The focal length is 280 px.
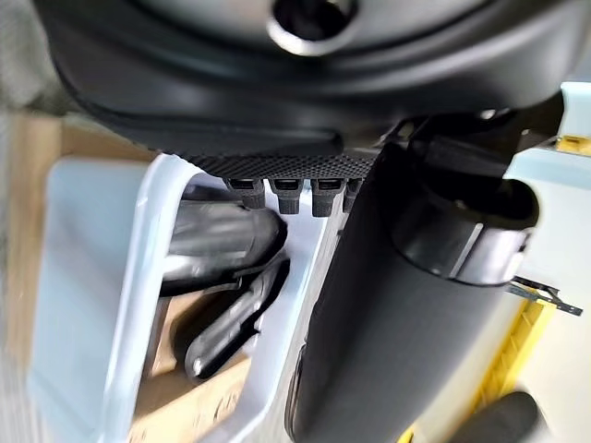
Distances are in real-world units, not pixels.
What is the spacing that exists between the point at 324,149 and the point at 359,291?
3.1 cm

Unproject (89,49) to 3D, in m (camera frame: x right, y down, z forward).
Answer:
(-0.035, -0.029, 0.044)

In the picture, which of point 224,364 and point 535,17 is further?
point 224,364

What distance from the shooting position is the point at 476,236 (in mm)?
47

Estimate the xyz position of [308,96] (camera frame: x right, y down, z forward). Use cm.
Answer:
(0.0, -2.3, 4.8)

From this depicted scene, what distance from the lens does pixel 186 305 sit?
404mm

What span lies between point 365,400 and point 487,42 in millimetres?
71

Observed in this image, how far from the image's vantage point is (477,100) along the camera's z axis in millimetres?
46

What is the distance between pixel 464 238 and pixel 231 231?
41.6 centimetres

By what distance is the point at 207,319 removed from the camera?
419 millimetres

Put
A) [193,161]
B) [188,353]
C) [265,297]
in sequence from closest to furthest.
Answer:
[193,161] < [188,353] < [265,297]

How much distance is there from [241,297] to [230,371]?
15.1 centimetres

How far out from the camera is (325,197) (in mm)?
147

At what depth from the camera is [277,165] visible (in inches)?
3.43

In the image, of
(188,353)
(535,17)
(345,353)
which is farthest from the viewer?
(188,353)

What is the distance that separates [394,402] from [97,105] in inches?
3.45

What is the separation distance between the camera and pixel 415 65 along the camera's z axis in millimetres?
43

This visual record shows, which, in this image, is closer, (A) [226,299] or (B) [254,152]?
(B) [254,152]

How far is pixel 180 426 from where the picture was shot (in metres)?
0.415

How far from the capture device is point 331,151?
2.44 inches

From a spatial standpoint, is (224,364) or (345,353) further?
(224,364)

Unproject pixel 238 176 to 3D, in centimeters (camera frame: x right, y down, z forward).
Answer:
(-2.5, -2.0, 9.8)

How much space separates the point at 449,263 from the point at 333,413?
0.047 meters
